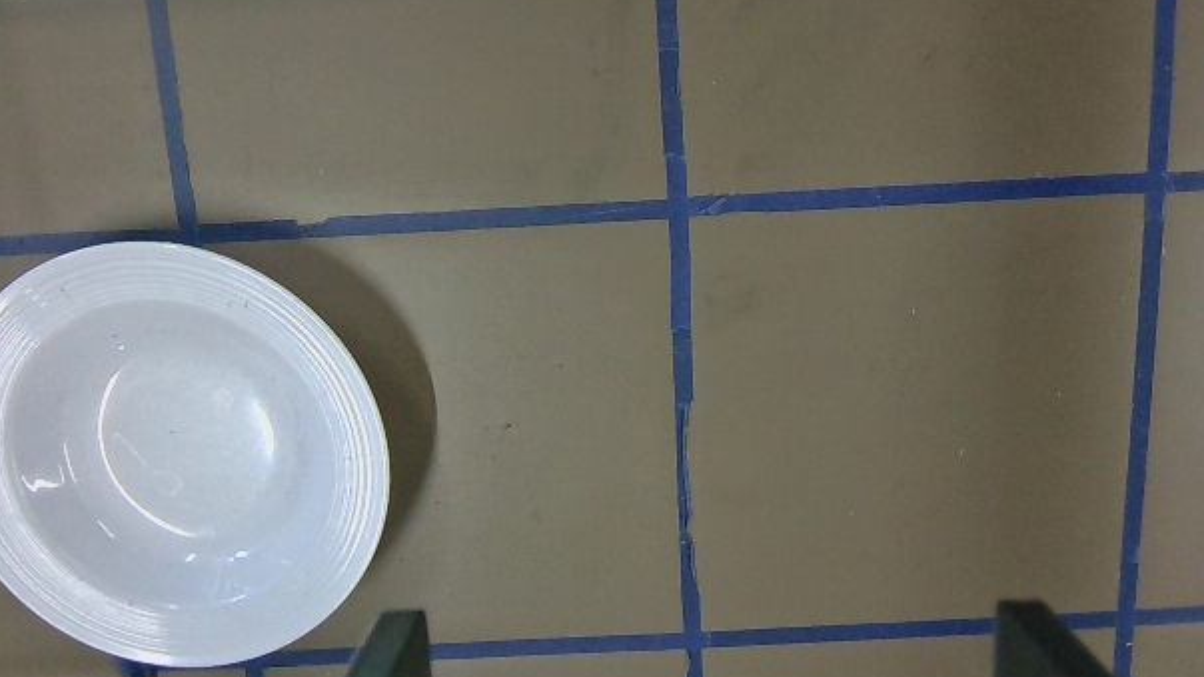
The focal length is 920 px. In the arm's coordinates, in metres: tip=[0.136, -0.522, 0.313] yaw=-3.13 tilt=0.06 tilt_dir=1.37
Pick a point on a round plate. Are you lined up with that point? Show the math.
Round plate: at (190, 456)
Where the gripper would land: (670, 314)
Error right in the image ≈ -0.249 m
Error up in the image ≈ -0.070 m
Image right, in the arm's axes = (cos(yaw), sin(yaw)) = (cos(-3.13), sin(-3.13)) = (-1.000, -0.012)
Image up, in the arm's axes = (-sin(yaw), cos(yaw)) = (0.012, -1.000)
Move = error right · image right + error up · image up = -0.249 · (-1.000, -0.012) + (-0.070) · (0.012, -1.000) = (0.248, 0.073) m
Target = tip + move = (0.136, -0.522) + (0.248, 0.073) = (0.384, -0.449) m
Distance to move = √(0.248² + 0.073²) = 0.259 m
Lined up (within 0.02 m)? 0.259 ≥ 0.02, so no
